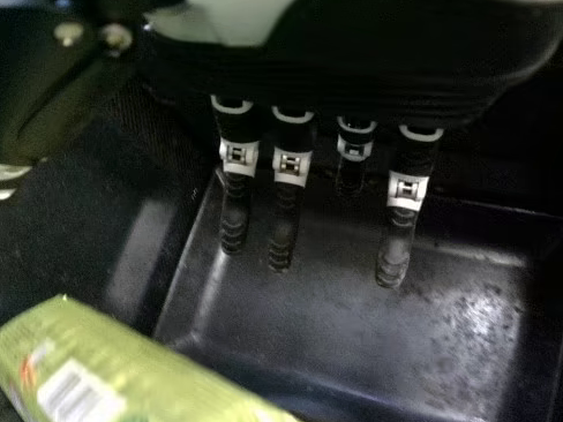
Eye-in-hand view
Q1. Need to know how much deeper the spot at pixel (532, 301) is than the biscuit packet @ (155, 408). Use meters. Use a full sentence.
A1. The range offset of the spot at pixel (532, 301) beyond the biscuit packet @ (155, 408) is 0.162 metres.

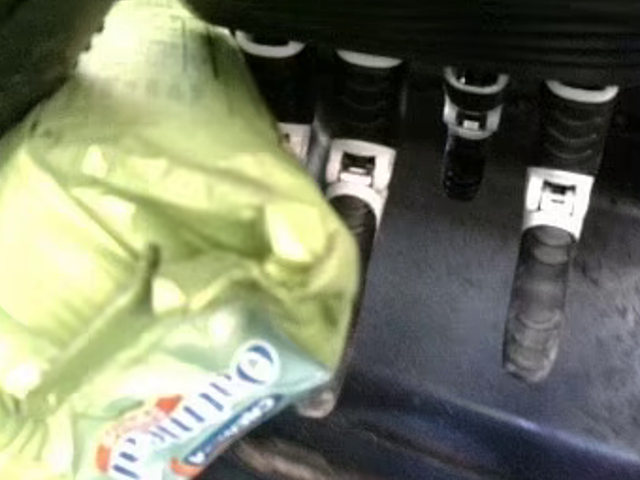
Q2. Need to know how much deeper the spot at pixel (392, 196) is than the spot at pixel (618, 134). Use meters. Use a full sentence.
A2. The range offset of the spot at pixel (392, 196) beyond the spot at pixel (618, 134) is 0.070 metres.

